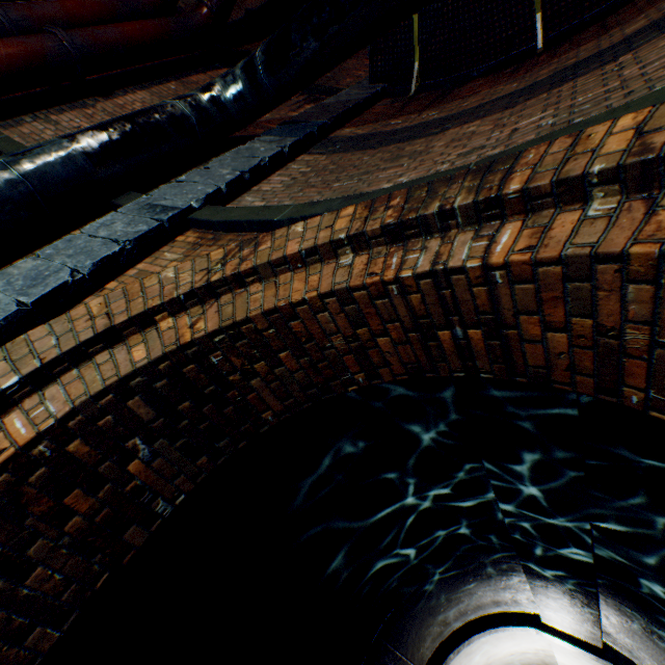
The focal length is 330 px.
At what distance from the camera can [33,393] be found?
5.80 feet

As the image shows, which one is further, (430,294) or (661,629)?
(661,629)

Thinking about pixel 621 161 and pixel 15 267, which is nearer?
pixel 621 161

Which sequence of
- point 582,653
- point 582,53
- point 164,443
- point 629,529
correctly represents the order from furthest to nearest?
point 582,653 → point 582,53 → point 629,529 → point 164,443

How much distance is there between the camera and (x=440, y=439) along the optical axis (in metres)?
3.40

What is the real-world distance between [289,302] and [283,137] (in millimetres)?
3449

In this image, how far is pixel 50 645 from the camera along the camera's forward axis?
1626 millimetres

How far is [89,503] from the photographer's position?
174 cm

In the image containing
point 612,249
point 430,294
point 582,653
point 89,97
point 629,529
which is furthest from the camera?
point 582,653

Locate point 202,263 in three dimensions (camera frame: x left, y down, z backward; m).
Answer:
(0.86, -0.45, -2.19)

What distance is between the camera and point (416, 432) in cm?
338

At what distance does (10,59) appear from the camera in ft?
13.0

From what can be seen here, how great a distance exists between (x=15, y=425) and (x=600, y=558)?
5.38 metres

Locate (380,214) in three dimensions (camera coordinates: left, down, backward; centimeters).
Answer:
(-27, -65, -184)

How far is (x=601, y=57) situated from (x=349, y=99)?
12.0 ft

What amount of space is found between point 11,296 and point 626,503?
16.0 feet

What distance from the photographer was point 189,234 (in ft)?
9.96

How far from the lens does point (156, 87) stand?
566cm

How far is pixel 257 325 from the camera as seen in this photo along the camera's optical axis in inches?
73.8

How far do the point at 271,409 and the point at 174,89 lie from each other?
6.40m

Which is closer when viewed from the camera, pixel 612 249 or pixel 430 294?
pixel 612 249

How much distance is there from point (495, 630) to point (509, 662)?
11.2 ft

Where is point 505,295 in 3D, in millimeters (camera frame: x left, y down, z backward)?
(-713, -152, -1371)
